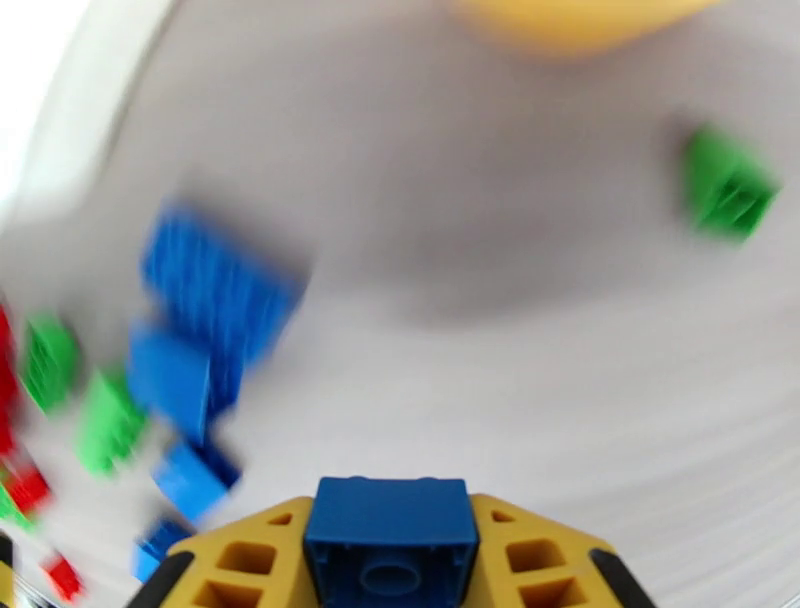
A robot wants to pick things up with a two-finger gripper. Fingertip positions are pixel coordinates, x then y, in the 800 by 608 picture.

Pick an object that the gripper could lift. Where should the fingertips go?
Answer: [[131, 275], [291, 391]]

